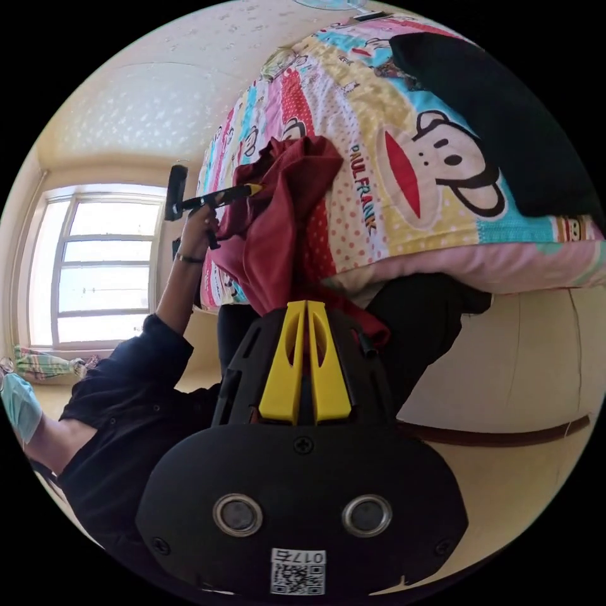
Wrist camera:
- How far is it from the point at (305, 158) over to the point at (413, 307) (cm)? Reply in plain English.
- Around 29.6cm.
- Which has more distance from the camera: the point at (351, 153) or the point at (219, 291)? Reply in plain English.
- Probably the point at (219, 291).
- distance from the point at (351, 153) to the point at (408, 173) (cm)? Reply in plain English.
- Looks like 11.8cm.
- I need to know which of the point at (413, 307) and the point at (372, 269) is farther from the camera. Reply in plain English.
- Farther: the point at (372, 269)
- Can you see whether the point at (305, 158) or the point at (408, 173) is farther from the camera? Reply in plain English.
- I think the point at (305, 158).
